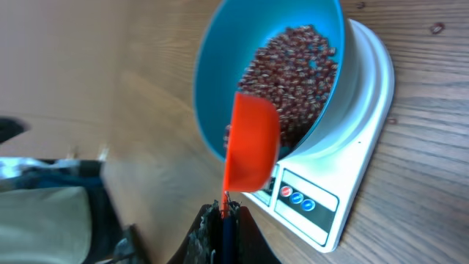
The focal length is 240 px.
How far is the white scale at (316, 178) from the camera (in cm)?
23.2
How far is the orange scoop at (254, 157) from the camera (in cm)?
13.7
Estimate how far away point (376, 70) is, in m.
0.19
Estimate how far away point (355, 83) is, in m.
0.18
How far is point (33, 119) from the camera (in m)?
0.75
